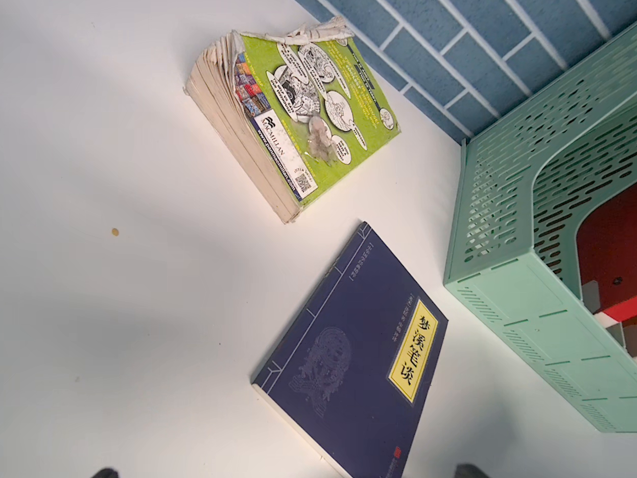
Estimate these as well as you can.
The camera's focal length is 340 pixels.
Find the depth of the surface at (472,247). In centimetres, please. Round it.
38 centimetres

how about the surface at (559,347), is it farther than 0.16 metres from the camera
yes

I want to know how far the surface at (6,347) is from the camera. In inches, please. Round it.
6 inches

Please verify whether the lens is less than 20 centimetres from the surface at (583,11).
no

